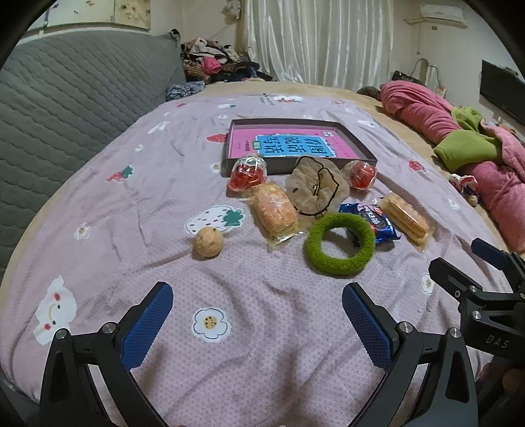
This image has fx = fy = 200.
The distance from the camera to the small tan walnut-like ball is 9 inches.
The pink printed bedspread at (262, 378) lies at roughly 5 inches from the camera.
The 3D distance between the pink printed bedspread and the small tan walnut-like ball at (207, 242) comes to 6 inches.
